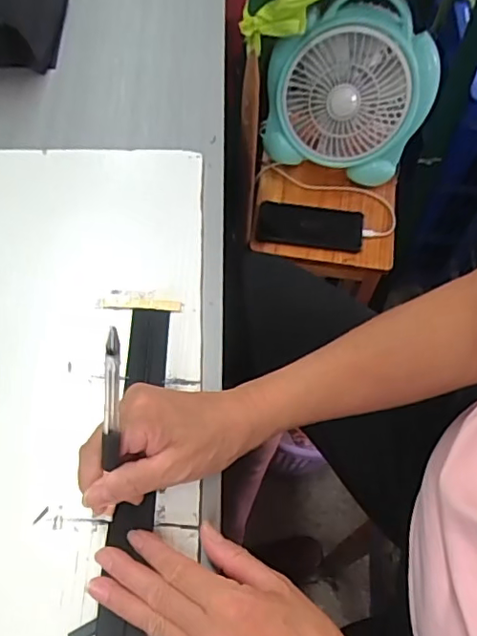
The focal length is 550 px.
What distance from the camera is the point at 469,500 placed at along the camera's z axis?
34.1 centimetres

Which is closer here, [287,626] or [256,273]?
[287,626]

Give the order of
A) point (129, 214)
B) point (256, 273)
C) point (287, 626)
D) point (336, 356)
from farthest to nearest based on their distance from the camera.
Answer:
point (256, 273) > point (129, 214) > point (336, 356) > point (287, 626)

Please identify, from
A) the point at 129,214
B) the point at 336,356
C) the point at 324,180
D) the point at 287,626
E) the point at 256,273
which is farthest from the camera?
the point at 324,180

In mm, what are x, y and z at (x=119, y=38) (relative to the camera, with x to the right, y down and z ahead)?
(-130, -279, 633)

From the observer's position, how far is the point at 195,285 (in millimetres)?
479

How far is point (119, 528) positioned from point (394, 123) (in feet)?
2.550

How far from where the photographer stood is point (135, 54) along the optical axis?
2.065ft

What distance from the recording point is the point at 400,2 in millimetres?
856

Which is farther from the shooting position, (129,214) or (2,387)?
(129,214)

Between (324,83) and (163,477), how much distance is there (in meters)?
0.749

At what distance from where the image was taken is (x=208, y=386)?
1.410 feet

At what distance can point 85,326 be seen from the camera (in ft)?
1.462

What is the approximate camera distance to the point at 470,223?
1243mm

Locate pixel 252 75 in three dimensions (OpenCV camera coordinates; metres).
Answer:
(0.009, -0.259, 0.694)

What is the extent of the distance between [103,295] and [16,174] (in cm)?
15.5

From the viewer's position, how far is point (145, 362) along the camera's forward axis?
2.030ft

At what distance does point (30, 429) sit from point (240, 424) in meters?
0.161

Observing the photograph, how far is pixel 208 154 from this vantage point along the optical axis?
1.867 ft

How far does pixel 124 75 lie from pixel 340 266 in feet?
1.447

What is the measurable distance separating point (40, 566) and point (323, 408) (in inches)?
8.77

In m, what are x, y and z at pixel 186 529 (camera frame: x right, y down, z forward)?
(-0.036, 0.148, 0.357)
